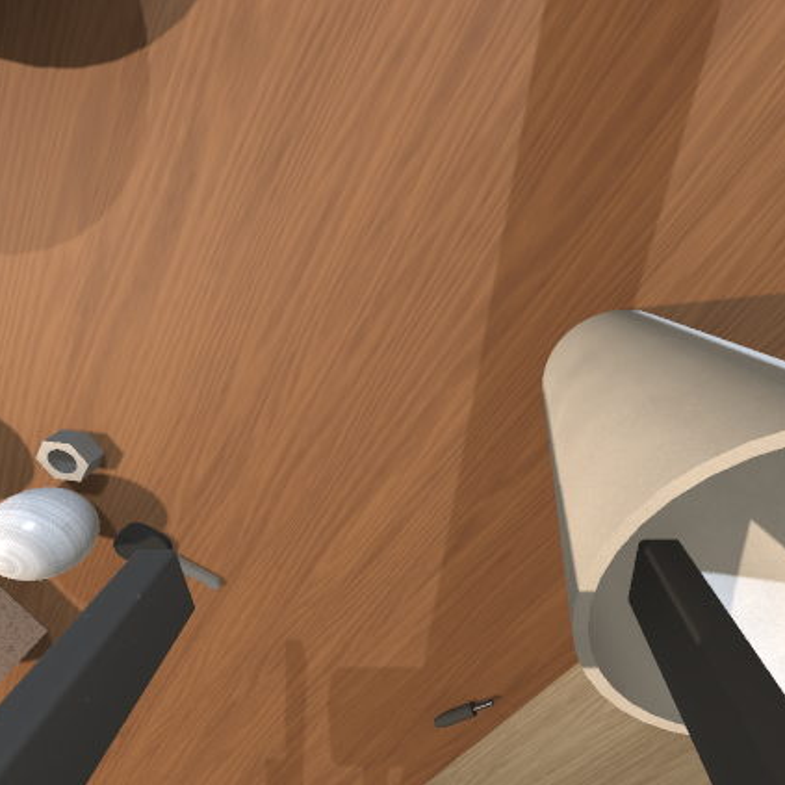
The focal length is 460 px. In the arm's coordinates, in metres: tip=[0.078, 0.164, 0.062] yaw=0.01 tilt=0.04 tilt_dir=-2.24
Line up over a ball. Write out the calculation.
Ball: at (38, 533)
Spot straight below the gripper: (433, 389)
Offset right in the image ≈ -0.161 m
Offset up in the image ≈ -0.047 m
Image right, in the arm's axes = (cos(yaw), sin(yaw)) = (cos(0.01), sin(0.01)) = (1.000, 0.010)
Image up, in the arm's axes = (-sin(yaw), cos(yaw)) = (-0.010, 1.000)
Move = offset right × image right + offset up × image up = -0.161 × (1.000, 0.010) + (-0.047) × (-0.010, 1.000) = (-0.161, -0.049) m
New position = tip + move = (0.078, 0.164) + (-0.161, -0.049) = (-0.083, 0.115) m
Distance to move = √((-0.161)² + (-0.049)²) = 0.168 m
Lined up before moving (within 0.02 m)? 0.168 ≥ 0.02, so no
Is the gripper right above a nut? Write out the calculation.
Nut: at (64, 463)
Spot straight below the gripper: (433, 389)
Offset right in the image ≈ -0.165 m
Offset up in the image ≈ -0.030 m
Image right, in the arm's axes = (cos(yaw), sin(yaw)) = (cos(0.01), sin(0.01)) = (1.000, 0.010)
Image up, in the arm's axes = (-sin(yaw), cos(yaw)) = (-0.010, 1.000)
Move = offset right × image right + offset up × image up = -0.165 × (1.000, 0.010) + (-0.030) × (-0.010, 1.000) = (-0.165, -0.032) m
New position = tip + move = (0.078, 0.164) + (-0.165, -0.032) = (-0.087, 0.132) m
Distance to move = √((-0.165)² + (-0.032)²) = 0.168 m
Lined up (within 0.02 m)? 0.168 ≥ 0.02, so no
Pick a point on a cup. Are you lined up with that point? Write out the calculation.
Cup: at (767, 529)
Spot straight below the gripper: (433, 389)
Offset right in the image ≈ 0.100 m
Offset up in the image ≈ -0.017 m
Image right, in the arm's axes = (cos(yaw), sin(yaw)) = (cos(0.01), sin(0.01)) = (1.000, 0.010)
Image up, in the arm's axes = (-sin(yaw), cos(yaw)) = (-0.010, 1.000)
Move = offset right × image right + offset up × image up = 0.100 × (1.000, 0.010) + (-0.017) × (-0.010, 1.000) = (0.100, -0.016) m
New position = tip + move = (0.078, 0.164) + (0.100, -0.016) = (0.178, 0.148) m
Distance to move = √(0.100² + (-0.016)²) = 0.101 m
Lined up (within 0.02 m)? 0.101 ≥ 0.02, so no
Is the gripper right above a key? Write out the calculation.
Key: at (156, 539)
Spot straight below the gripper: (433, 389)
Offset right in the image ≈ -0.139 m
Offset up in the image ≈ -0.076 m
Image right, in the arm's axes = (cos(yaw), sin(yaw)) = (cos(0.01), sin(0.01)) = (1.000, 0.010)
Image up, in the arm's axes = (-sin(yaw), cos(yaw)) = (-0.010, 1.000)
Move = offset right × image right + offset up × image up = -0.139 × (1.000, 0.010) + (-0.076) × (-0.010, 1.000) = (-0.138, -0.077) m
New position = tip + move = (0.078, 0.164) + (-0.138, -0.077) = (-0.060, 0.087) m
Distance to move = √((-0.138)² + (-0.077)²) = 0.158 m
Lined up (within 0.02 m)? 0.158 ≥ 0.02, so no
